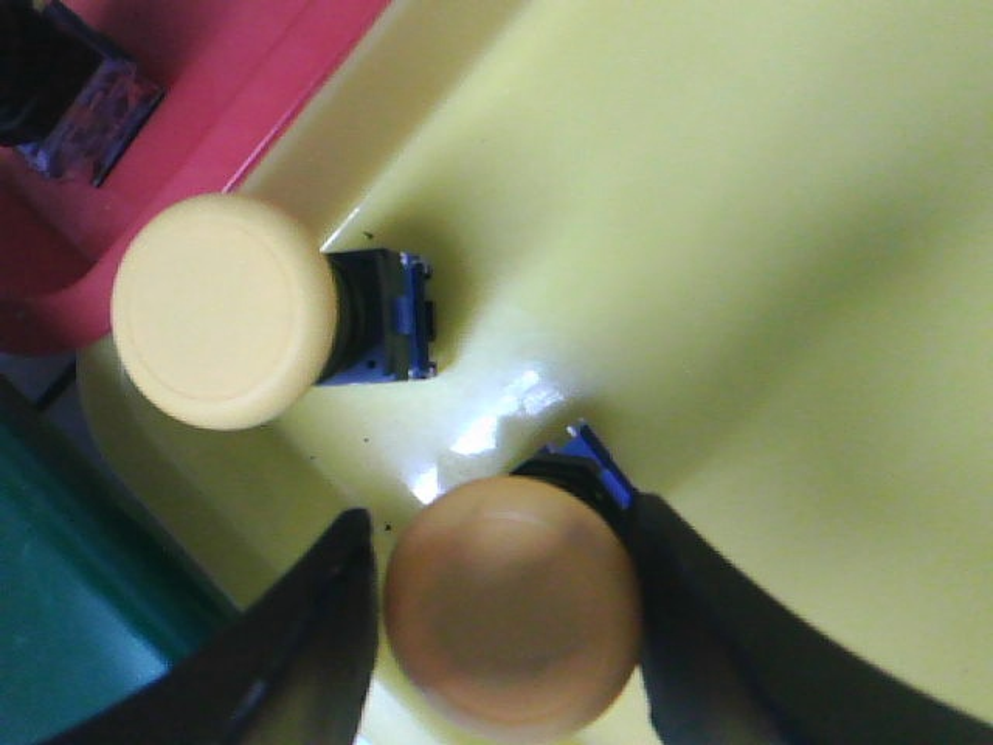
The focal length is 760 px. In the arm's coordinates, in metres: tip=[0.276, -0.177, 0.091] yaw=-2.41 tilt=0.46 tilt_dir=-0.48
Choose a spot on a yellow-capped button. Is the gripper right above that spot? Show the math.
Yellow-capped button: at (512, 607)
Where the gripper would land: (511, 564)
Offset right in the picture ≈ 0.003 m
Offset up in the picture ≈ -0.003 m
Picture right, in the arm's axes = (cos(yaw), sin(yaw)) = (cos(-2.41), sin(-2.41)) = (-0.744, -0.668)
Picture up, in the arm's axes = (-sin(yaw), cos(yaw)) = (0.668, -0.744)
Move = offset right · picture right + offset up · picture up = 0.003 · (-0.744, -0.668) + (-0.003) · (0.668, -0.744) = (-0.004, 0.000) m
Goal = tip + move = (0.276, -0.177) + (-0.004, 0.000) = (0.272, -0.177) m
Length of the move = √((-0.004)² + 0.000²) = 0.004 m
Lined up (within 0.02 m)? 0.004 < 0.02, so yes
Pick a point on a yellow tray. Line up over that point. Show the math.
Yellow tray: at (745, 233)
Where the gripper would land: (511, 564)
Offset right in the picture ≈ 0.046 m
Offset up in the picture ≈ 0.065 m
Picture right, in the arm's axes = (cos(yaw), sin(yaw)) = (cos(-2.41), sin(-2.41)) = (-0.744, -0.668)
Picture up, in the arm's axes = (-sin(yaw), cos(yaw)) = (0.668, -0.744)
Move = offset right · picture right + offset up · picture up = 0.046 · (-0.744, -0.668) + 0.065 · (0.668, -0.744) = (0.009, -0.079) m
Goal = tip + move = (0.276, -0.177) + (0.009, -0.079) = (0.285, -0.256) m
Length of the move = √(0.009² + (-0.079)²) = 0.080 m
Lined up before moving (within 0.02 m)? 0.080 ≥ 0.02, so no
